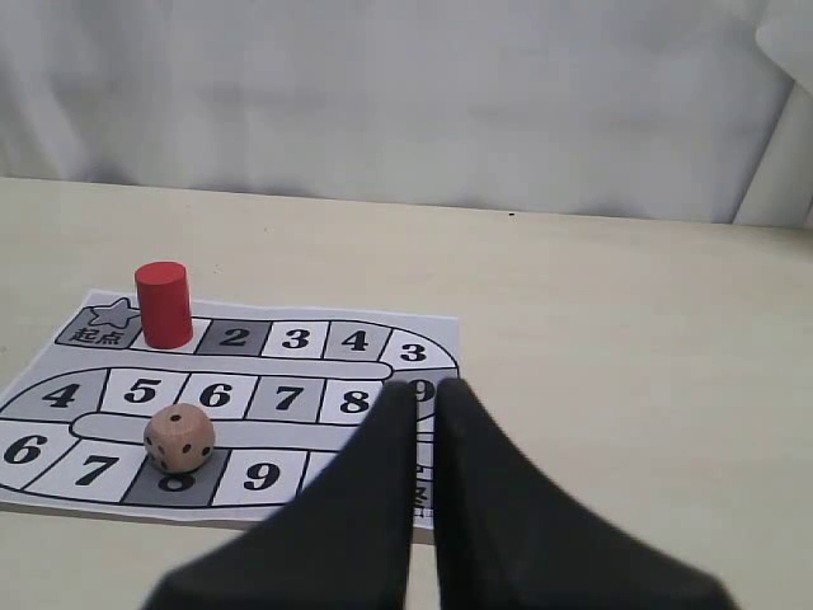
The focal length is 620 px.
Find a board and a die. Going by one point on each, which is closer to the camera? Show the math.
Board: pixel (296, 339), depth ≈ 47.7 cm
Die: pixel (179, 437), depth ≈ 34.6 cm
Comparison: 34.6 < 47.7
Closer to the camera: die
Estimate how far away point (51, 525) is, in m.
0.325
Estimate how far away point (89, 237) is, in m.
0.592
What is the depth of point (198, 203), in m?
0.675
